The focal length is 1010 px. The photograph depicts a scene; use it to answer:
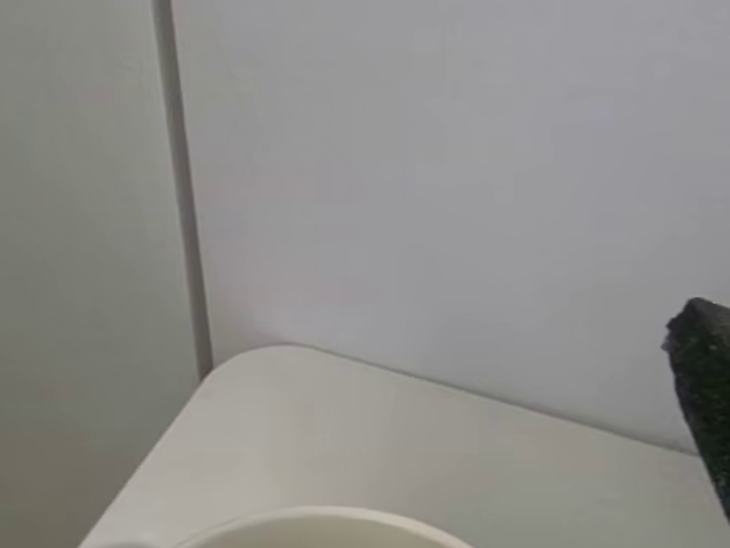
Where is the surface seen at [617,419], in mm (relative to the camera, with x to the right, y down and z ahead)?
(77, 46, 325)

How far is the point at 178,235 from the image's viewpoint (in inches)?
14.05

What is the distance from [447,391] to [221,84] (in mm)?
125

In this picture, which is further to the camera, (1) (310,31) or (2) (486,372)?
(2) (486,372)

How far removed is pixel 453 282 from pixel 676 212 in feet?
0.230

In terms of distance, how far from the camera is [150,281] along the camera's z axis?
1.258 feet

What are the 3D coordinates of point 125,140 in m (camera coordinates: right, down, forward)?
(-0.083, -0.046, 0.341)

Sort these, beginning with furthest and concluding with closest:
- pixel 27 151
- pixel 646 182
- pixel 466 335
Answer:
pixel 27 151 > pixel 466 335 > pixel 646 182

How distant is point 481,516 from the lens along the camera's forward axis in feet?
1.004

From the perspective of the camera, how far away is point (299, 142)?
311 millimetres

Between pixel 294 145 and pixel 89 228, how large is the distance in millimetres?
114

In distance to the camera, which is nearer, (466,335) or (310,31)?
(310,31)

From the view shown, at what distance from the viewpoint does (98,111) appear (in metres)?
0.341

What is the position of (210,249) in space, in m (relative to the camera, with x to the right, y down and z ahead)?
(-0.055, -0.008, 0.354)

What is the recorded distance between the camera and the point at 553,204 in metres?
0.291

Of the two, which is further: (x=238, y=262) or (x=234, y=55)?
(x=238, y=262)

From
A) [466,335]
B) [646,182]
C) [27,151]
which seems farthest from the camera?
[27,151]

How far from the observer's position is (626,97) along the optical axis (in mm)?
265

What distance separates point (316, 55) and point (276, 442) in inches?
4.79

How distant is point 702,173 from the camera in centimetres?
26.9

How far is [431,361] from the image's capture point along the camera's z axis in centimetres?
34.3

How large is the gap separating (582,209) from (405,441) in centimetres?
9.3
